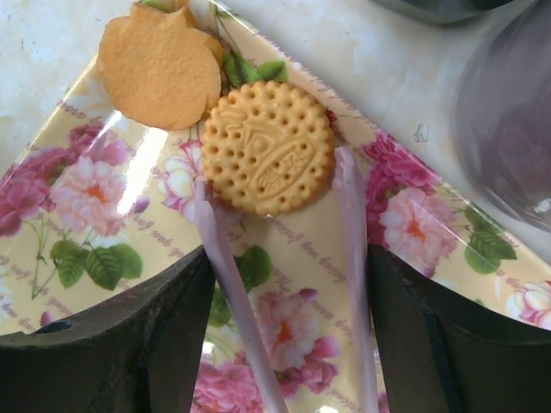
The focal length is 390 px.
Would you mind estimating how wide the round tan biscuit at [267, 137] is? Answer in cm.
4.8 cm.
Camera distance of the flower-patterned tray? Answer in cm.
15.3 cm.
